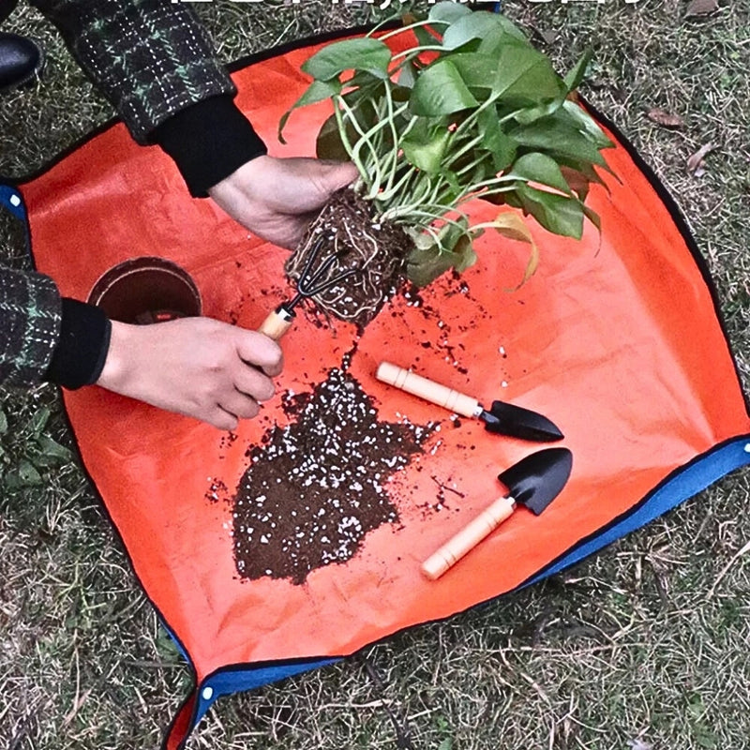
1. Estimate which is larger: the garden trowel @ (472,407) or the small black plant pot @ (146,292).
The garden trowel.
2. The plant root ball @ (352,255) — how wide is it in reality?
0.10 m.
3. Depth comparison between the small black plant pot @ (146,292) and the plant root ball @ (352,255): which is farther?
The small black plant pot.
